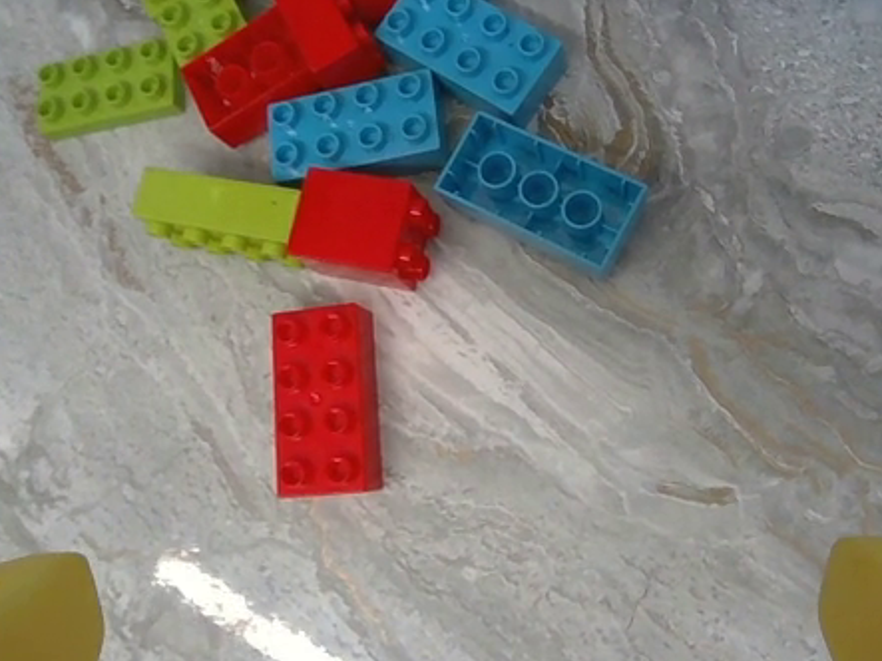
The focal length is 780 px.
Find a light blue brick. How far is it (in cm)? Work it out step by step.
Pixel: (379, 126)
Opposite edges: (271, 150), (439, 116)
Apparent span = √((439 - 271)² + (150 - 116)²) = 171 px
Real span ≈ 6.3 cm
Depth = focal length × real span / apparent span = 780 × 6.3 / 171 = 28.7 cm
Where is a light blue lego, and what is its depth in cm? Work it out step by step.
Pixel: (484, 52)
Opposite edges: (393, 8), (550, 90)
Apparent span = √((550 - 393)² + (90 - 8)²) = 177 px
Real span ≈ 6.5 cm
Depth = focal length × real span / apparent span = 780 × 6.5 / 177 = 28.6 cm
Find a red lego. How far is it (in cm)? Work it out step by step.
Pixel: (321, 347)
Opposite edges: (319, 307), (330, 494)
Apparent span = √((330 - 319)² + (494 - 307)²) = 187 px
Real span ≈ 6.3 cm
Depth = focal length × real span / apparent span = 780 × 6.3 / 187 = 26.3 cm
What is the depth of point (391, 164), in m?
0.28
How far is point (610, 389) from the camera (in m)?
0.26
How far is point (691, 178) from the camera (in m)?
0.27
